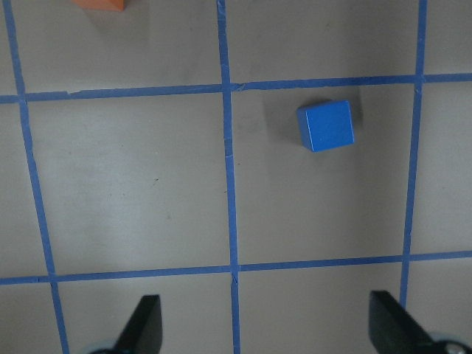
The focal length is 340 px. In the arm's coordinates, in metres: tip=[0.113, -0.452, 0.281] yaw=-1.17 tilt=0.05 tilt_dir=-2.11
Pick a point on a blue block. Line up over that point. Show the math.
Blue block: at (325, 125)
Spot straight below the gripper: (240, 187)
Error right in the image ≈ 0.095 m
Error up in the image ≈ 0.078 m
Image right, in the arm's axes = (cos(yaw), sin(yaw)) = (cos(-1.17), sin(-1.17)) = (0.390, -0.921)
Image up, in the arm's axes = (-sin(yaw), cos(yaw)) = (0.921, 0.390)
Move = error right · image right + error up · image up = 0.095 · (0.390, -0.921) + 0.078 · (0.921, 0.390) = (0.109, -0.057) m
Target = tip + move = (0.113, -0.452) + (0.109, -0.057) = (0.222, -0.509) m
Length of the move = √(0.109² + (-0.057)²) = 0.123 m
Lined up before the move (within 0.02 m)? 0.123 ≥ 0.02, so no
